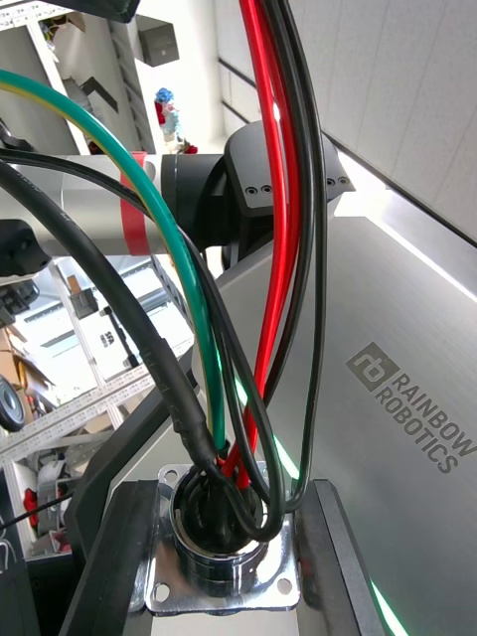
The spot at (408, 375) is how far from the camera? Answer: 16.3 centimeters
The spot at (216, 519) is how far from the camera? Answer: 8.9 centimeters
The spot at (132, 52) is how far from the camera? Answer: 254.9 centimeters
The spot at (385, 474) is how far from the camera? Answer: 15.0 centimeters
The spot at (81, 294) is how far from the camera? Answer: 345.2 centimeters
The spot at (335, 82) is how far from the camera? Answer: 253.5 centimeters
